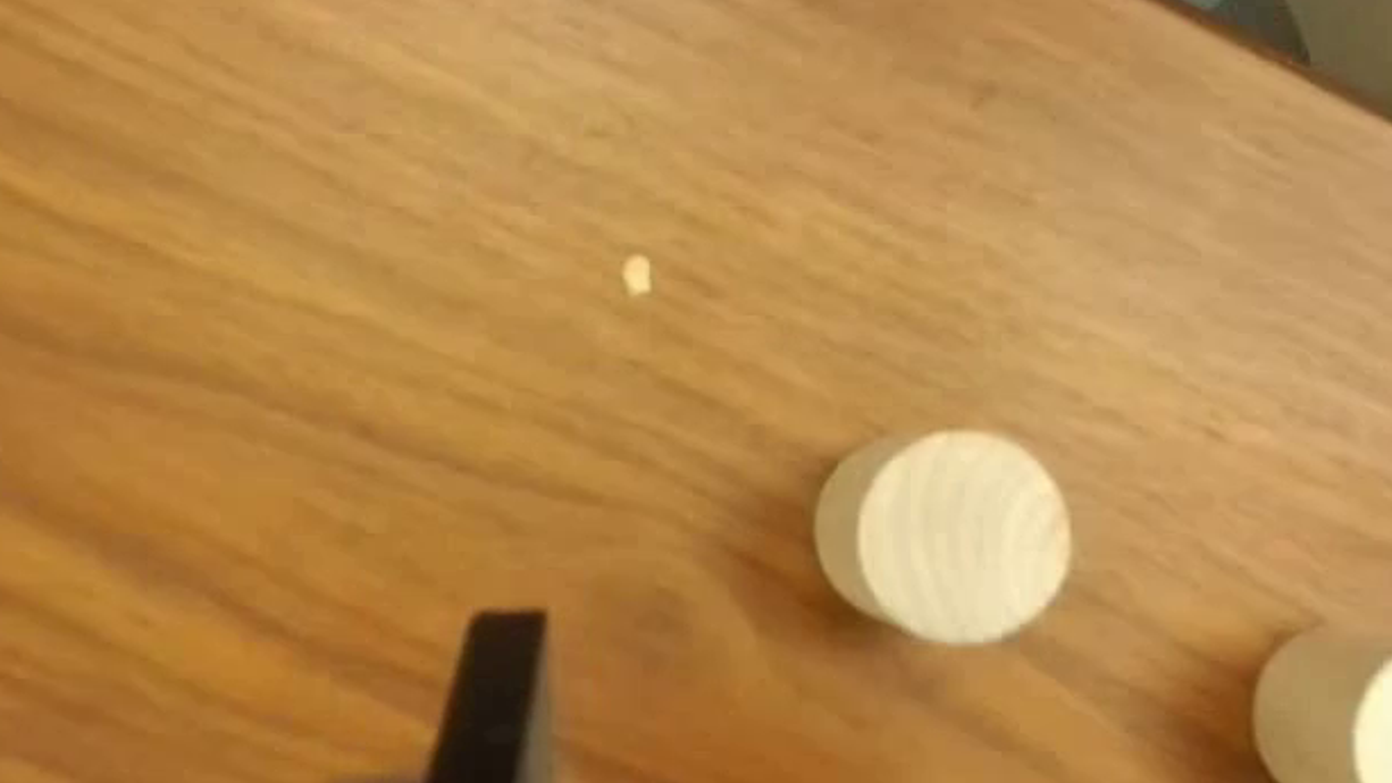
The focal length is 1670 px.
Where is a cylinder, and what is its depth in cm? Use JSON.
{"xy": [959, 539], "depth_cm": 23.5}
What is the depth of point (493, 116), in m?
0.251
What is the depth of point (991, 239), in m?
0.261
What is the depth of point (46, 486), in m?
0.242
